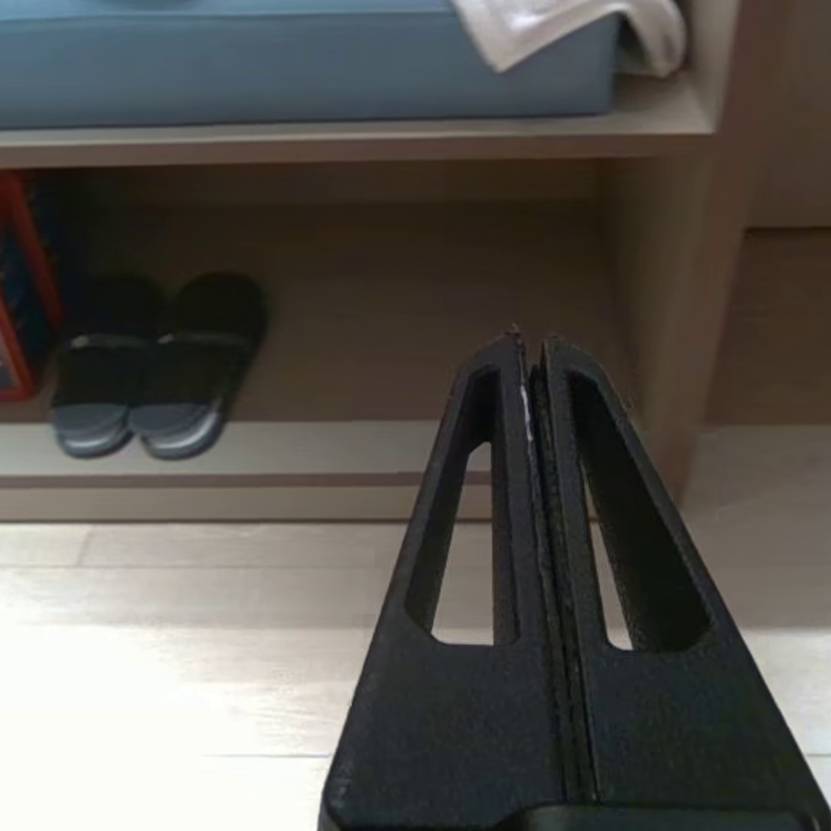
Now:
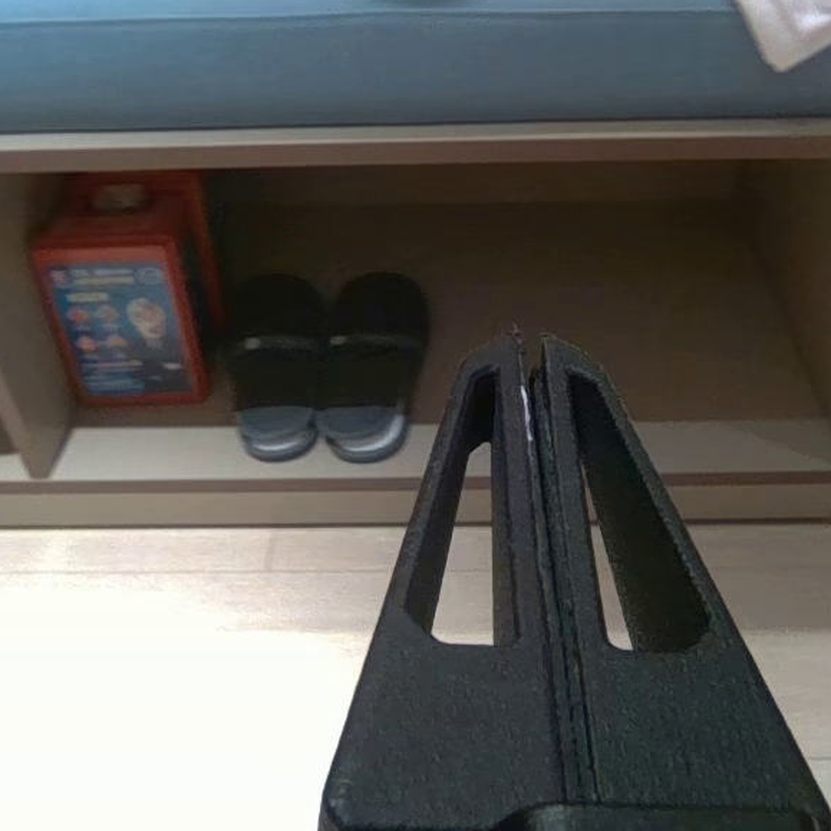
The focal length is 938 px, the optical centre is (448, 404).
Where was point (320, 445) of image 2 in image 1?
[133, 442]
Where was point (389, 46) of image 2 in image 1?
[118, 48]
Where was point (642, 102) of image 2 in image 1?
[377, 103]
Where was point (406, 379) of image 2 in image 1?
[227, 377]
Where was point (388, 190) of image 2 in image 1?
[250, 190]
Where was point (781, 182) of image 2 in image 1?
[617, 183]
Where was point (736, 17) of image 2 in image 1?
[454, 18]
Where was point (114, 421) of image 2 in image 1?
out of view
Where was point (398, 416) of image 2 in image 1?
[212, 413]
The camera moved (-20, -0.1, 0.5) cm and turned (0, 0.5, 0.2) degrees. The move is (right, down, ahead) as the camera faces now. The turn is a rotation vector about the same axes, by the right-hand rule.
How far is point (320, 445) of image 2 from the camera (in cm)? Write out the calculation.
Same point in image 1: (133, 442)
Lens distortion: small
Corrected for the turn = (133, 442) rotated by (0, -0.5, -0.2) degrees = (124, 443)
Shift in x = 124 − 320 = -196 px
Pixels from centre = 124 − 448 = -324 px
Depth = (focal length × move right − pixels from centre × move ahead) / shift = (938 × (-20) − (-324) × 0.5) / (-196) = (-18760 − (-162)) / (-196) = -18598 / (-196) = 94.9 cm
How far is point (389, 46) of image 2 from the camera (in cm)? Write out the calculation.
Same point in image 1: (118, 48)
Lens distortion: small
Corrected for the turn = (118, 48) rotated by (0, -0.5, -0.2) degrees = (108, 48)
Shift in x = 108 − 389 = -281 px
Pixels from centre = 108 − 448 = -340 px
Depth = (focal length × move right − pixels from centre × move ahead) / shift = (938 × (-20) − (-340) × 0.5) / (-281) = (-18760 − (-170)) / (-281) = -18590 / (-281) = 66.2 cm
